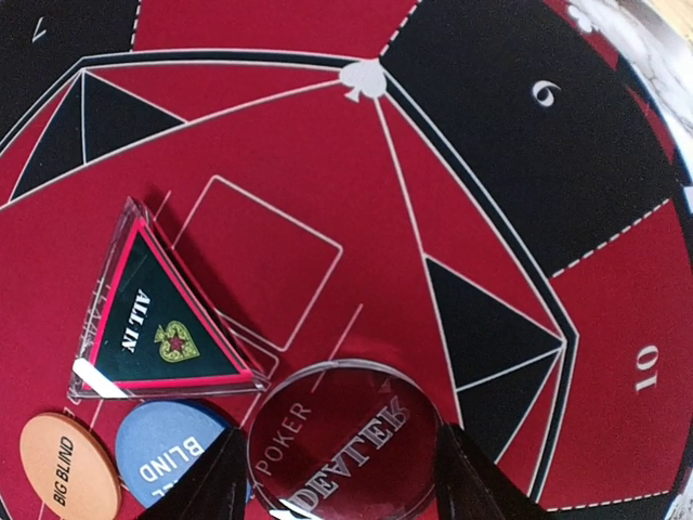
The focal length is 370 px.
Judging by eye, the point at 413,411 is ten centimetres from the camera.
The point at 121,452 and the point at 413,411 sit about ten centimetres from each other.
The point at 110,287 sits ten centimetres from the camera.
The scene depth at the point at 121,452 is ten centimetres.
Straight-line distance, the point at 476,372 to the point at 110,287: twelve centimetres.
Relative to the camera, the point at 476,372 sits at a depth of eleven centimetres.
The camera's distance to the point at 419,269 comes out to eleven centimetres.
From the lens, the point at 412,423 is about ten centimetres away.
